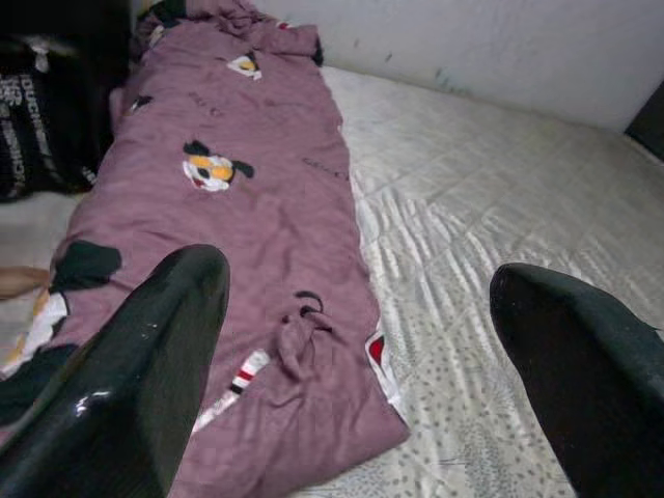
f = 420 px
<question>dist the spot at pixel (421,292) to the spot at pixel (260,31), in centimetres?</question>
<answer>Roughly 92.7 cm in a straight line.</answer>
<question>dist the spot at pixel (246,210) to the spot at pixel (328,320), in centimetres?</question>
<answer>Roughly 25.1 cm in a straight line.</answer>
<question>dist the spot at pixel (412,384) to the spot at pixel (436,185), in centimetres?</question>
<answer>Roughly 52.9 cm in a straight line.</answer>
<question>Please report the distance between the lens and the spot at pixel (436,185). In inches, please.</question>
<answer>I'd say 36.9 in.</answer>
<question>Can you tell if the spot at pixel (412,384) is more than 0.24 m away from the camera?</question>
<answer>Yes</answer>
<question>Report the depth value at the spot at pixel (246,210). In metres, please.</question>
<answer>It's roughly 0.668 m from the lens.</answer>
